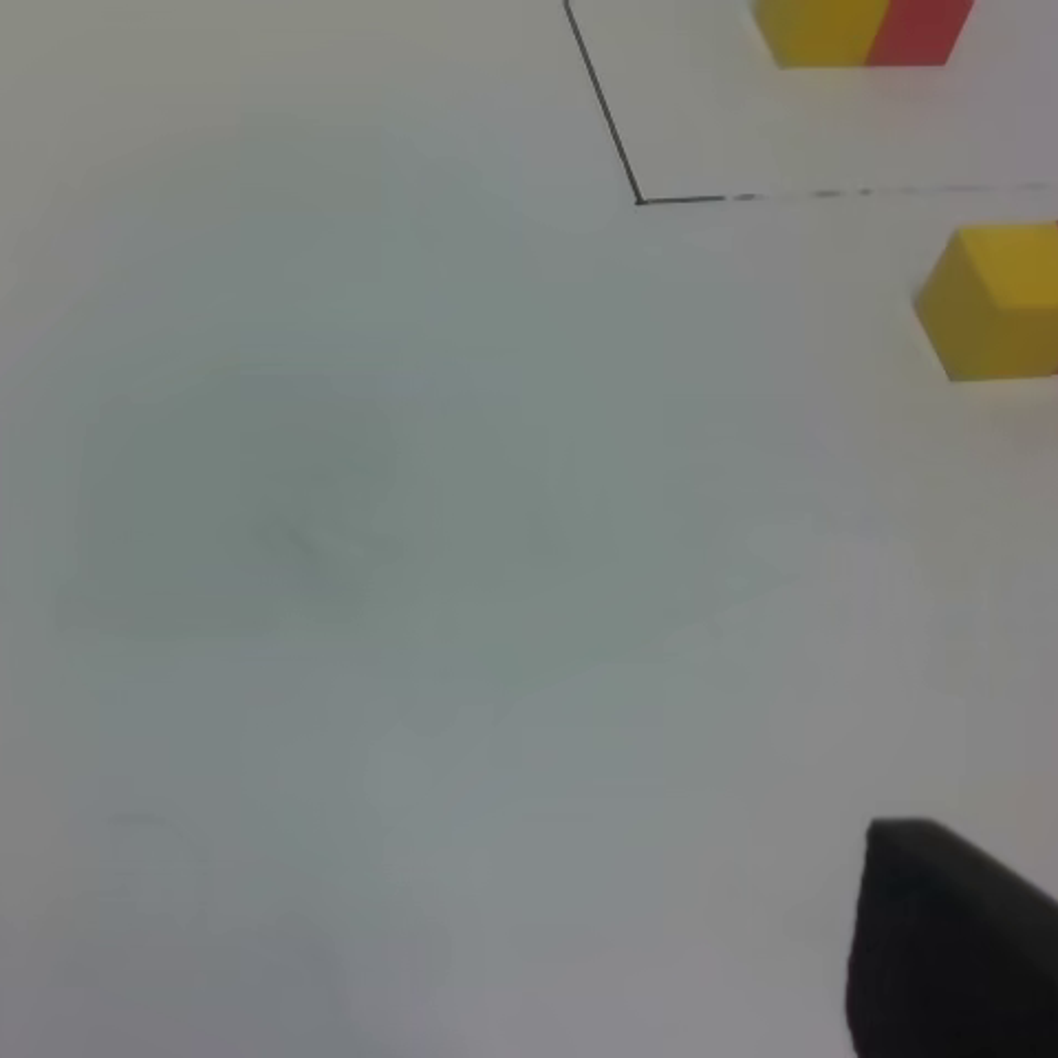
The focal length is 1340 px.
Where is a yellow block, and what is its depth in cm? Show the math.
Position in the image: (1001, 307)
Opposite edges: (998, 228), (1005, 376)
Size in pixels = √((1005 − 998)² + (376 − 228)²) = 148 px
Physical size ≈ 5.2 cm
Distance = focal length × physical size / size in pixels = 1340 × 5.2 / 148 = 47.1 cm
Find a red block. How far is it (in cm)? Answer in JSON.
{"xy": [902, 45], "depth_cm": 57.8}
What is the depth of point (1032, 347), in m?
0.475
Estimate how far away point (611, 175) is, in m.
0.544
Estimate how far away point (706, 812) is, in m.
0.389
